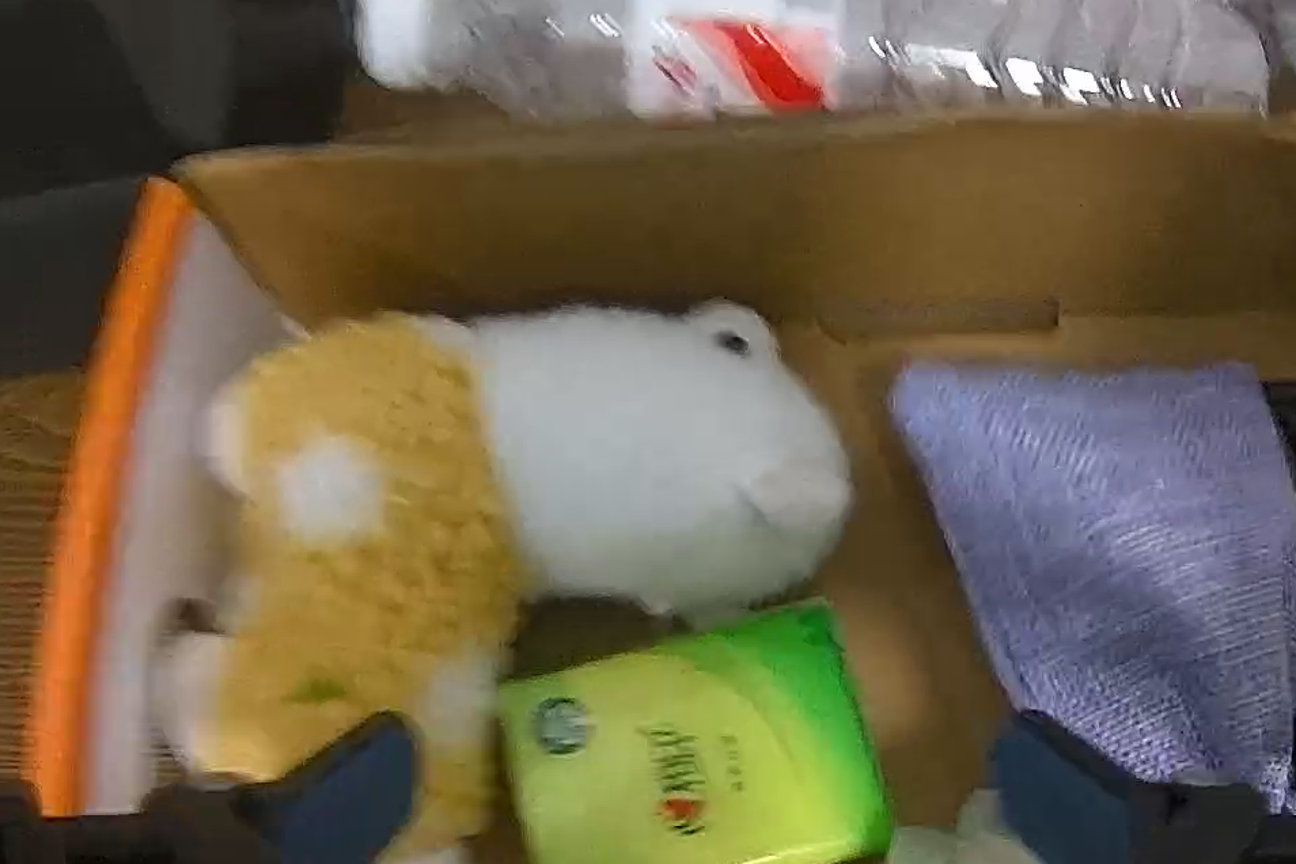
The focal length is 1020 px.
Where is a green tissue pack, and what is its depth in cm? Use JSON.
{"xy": [690, 762], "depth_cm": 17.6}
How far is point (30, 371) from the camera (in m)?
0.242
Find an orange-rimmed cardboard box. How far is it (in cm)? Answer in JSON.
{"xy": [853, 205], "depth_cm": 19.6}
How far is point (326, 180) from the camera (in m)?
0.179
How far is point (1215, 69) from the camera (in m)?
0.199
